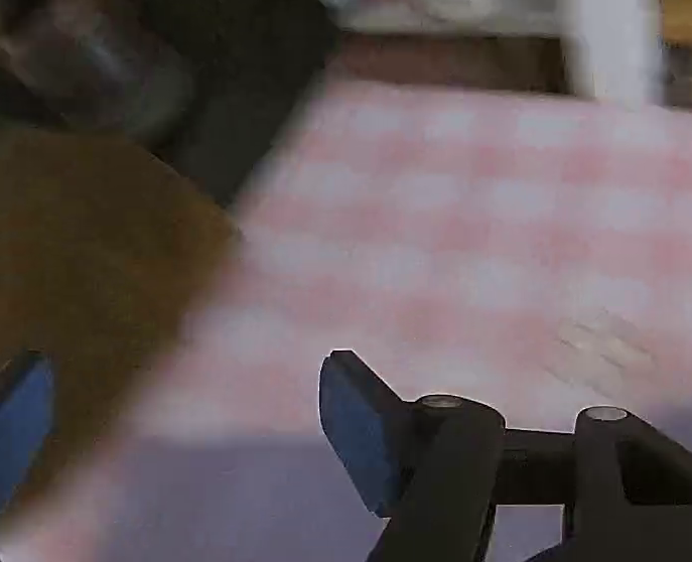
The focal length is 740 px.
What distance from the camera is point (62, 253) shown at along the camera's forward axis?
323 millimetres

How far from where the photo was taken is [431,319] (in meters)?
0.333

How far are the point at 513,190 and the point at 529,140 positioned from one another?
3.7 cm

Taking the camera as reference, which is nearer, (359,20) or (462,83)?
(462,83)

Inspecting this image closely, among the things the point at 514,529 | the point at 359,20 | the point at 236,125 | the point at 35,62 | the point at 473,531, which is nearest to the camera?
the point at 473,531

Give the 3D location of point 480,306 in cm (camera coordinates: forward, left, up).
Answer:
(32.9, -6.0, -1.2)

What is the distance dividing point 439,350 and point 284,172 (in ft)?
0.517

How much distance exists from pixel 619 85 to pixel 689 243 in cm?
10.4

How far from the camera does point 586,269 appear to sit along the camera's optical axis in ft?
1.061

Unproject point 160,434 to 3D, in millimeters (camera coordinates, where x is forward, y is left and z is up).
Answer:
(330, 81, -71)

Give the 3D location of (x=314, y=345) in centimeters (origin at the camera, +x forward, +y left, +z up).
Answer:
(34.0, 1.4, -2.9)

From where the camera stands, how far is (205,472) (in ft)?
1.017

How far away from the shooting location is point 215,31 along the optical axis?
0.428 m

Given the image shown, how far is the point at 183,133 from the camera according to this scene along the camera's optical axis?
1.281 feet

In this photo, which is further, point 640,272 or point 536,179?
point 536,179

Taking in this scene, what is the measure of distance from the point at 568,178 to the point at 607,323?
8.8 cm

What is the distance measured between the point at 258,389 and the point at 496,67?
9.86 inches

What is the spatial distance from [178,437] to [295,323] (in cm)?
7.5

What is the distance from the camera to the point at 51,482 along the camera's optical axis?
32.1cm

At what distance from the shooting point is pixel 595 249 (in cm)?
32.9

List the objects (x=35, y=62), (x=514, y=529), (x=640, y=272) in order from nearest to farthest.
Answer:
(x=514, y=529) < (x=640, y=272) < (x=35, y=62)

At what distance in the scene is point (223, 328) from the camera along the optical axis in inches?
14.24
